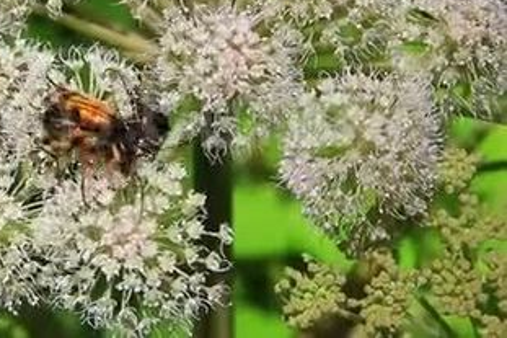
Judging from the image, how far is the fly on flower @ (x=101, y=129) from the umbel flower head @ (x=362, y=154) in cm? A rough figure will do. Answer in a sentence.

Between the fly on flower @ (x=101, y=129) and the umbel flower head @ (x=362, y=154), the distance is 3 cm.

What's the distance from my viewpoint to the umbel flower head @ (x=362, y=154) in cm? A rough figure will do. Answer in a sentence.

The umbel flower head @ (x=362, y=154) is at a depth of 27 cm.

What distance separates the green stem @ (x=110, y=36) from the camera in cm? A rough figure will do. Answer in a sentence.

The green stem @ (x=110, y=36) is at a depth of 28 cm.

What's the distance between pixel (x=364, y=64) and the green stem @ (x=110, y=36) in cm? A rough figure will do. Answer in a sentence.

The straight-line distance between pixel (x=364, y=64) and the green stem @ (x=110, y=36) is 3 cm.

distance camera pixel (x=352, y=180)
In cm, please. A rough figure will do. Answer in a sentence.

Along the camera's viewing axis, pixel (x=352, y=180) is 27 cm out.

